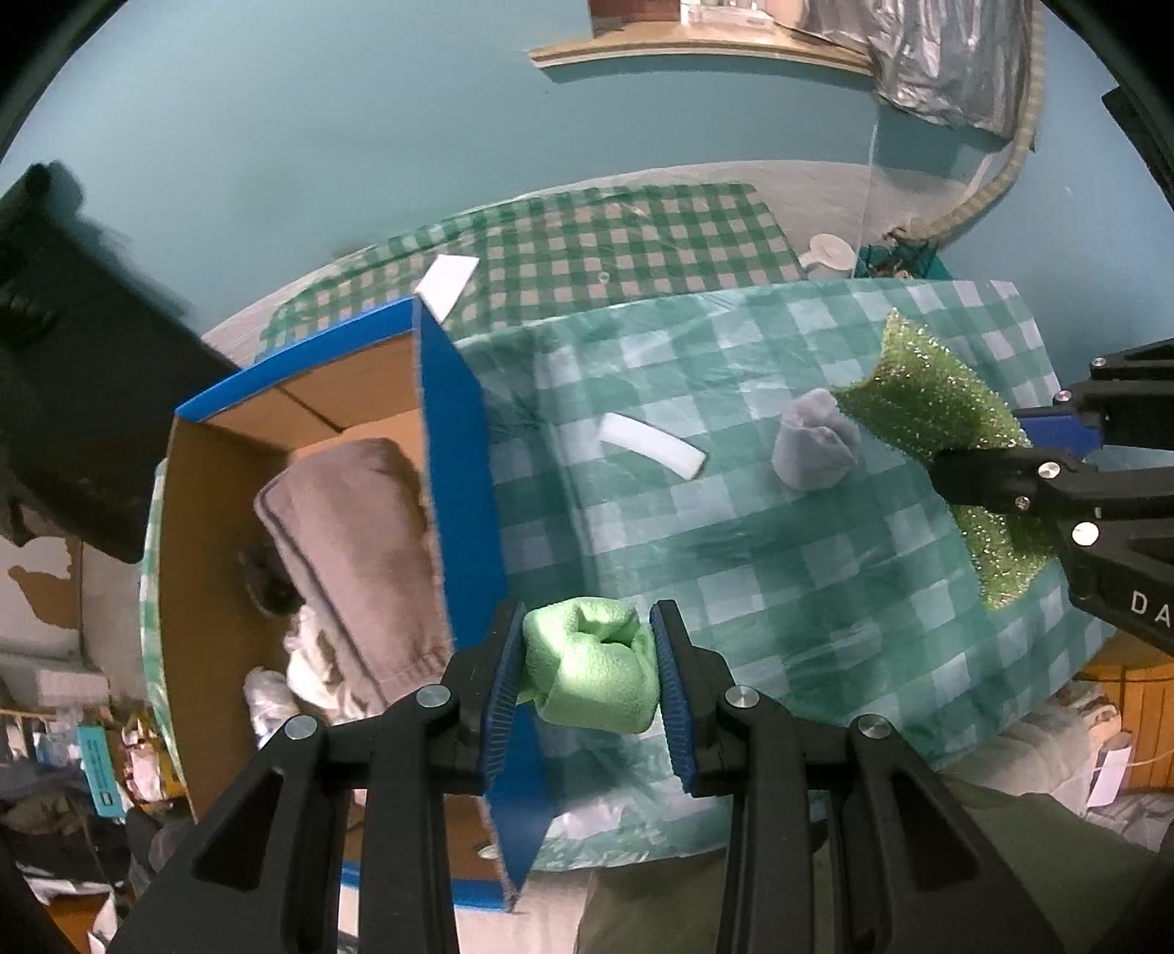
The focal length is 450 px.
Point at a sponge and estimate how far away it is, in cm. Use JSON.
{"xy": [931, 412], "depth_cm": 9.7}
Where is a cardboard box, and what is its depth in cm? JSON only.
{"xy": [455, 478], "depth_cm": 21.4}
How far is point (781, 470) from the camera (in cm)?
26.6
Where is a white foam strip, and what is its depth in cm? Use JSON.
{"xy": [653, 450], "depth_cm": 27.7}
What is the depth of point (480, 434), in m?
0.285
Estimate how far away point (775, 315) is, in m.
0.304
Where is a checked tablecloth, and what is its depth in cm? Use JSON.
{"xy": [733, 558], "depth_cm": 26.4}
